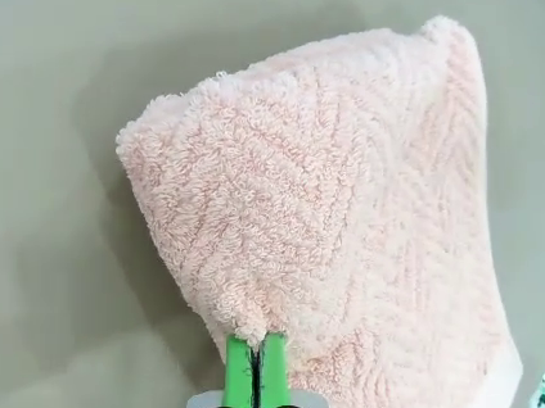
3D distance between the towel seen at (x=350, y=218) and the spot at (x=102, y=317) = 9.7 cm
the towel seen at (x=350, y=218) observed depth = 16.0 cm
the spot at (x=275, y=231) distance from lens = 14.2 cm
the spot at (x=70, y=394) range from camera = 15.0 cm
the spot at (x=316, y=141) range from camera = 15.1 cm
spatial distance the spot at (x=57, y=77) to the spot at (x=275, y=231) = 9.7 cm
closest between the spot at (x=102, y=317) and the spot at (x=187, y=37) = the spot at (x=102, y=317)
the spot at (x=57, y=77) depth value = 15.3 cm
